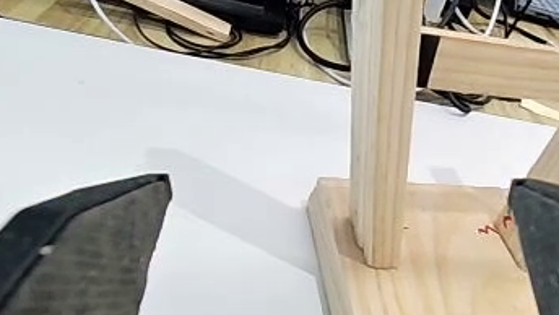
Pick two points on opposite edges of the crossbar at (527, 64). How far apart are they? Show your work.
Physical size ≈ 2.3 cm
Opposite edges: (523, 98), (530, 46)
Size in the image = √((530 - 523)² + (98 - 46)²) = 52 px
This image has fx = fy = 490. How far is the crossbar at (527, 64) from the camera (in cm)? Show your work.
Distance from the camera = focal length · physical size / size in the image = 490 · 2.3 / 52 = 21.7 cm
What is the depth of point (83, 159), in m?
0.290
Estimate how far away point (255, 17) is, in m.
0.470
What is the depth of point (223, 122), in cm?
35.1
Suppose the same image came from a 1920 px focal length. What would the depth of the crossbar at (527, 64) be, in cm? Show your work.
Distance from the camera = focal length · physical size / size in the image = 1920 · 2.3 / 52 = 84.9 cm
